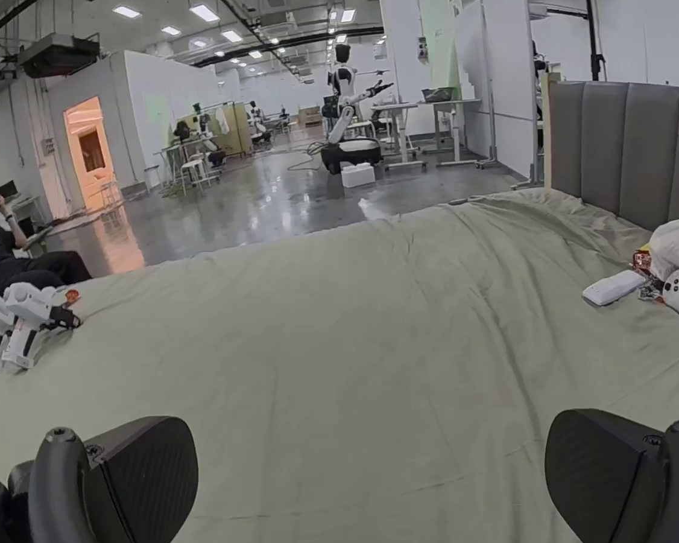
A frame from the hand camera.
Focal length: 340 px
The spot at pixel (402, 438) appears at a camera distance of 0.35 m.
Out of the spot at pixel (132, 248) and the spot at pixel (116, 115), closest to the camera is the spot at pixel (132, 248).
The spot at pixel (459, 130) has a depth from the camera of 3.76 m.
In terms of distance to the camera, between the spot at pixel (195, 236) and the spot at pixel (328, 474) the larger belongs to the spot at pixel (195, 236).
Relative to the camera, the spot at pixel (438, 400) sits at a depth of 0.39 m.
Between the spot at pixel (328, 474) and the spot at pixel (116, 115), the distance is 7.33 m.
